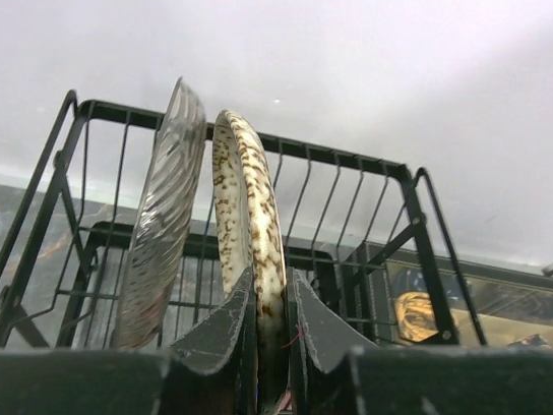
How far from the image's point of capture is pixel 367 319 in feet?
1.441

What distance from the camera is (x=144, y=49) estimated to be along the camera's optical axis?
0.385 metres

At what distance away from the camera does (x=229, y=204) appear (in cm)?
24.7

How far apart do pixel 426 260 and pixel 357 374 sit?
0.948 feet

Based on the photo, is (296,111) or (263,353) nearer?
(263,353)

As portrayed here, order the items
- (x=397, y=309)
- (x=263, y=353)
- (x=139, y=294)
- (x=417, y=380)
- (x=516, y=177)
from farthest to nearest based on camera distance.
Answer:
(x=516, y=177) → (x=397, y=309) → (x=139, y=294) → (x=263, y=353) → (x=417, y=380)

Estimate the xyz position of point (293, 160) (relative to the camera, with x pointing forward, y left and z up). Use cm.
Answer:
(50.0, -2.1, 5.9)

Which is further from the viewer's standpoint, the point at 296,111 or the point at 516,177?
the point at 516,177

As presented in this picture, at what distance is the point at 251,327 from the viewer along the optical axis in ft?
0.301

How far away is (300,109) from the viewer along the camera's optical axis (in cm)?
43.9

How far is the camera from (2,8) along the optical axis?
0.354m

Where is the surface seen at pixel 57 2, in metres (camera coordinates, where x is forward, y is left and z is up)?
(0.350, 0.191, 0.178)

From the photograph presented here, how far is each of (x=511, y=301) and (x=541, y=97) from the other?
0.901ft

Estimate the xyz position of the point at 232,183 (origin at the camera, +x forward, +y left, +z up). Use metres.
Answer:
(0.245, 0.027, 0.014)

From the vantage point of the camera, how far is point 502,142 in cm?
47.4

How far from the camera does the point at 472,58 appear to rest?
1.271ft

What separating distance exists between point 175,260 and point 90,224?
0.375 metres

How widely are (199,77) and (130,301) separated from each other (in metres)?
0.304

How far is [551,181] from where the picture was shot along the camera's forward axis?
52.8cm

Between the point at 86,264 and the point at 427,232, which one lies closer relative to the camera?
the point at 427,232

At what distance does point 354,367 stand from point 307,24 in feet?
1.232

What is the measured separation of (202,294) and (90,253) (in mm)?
136

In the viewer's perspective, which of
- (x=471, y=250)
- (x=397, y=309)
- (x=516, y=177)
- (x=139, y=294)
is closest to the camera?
(x=139, y=294)
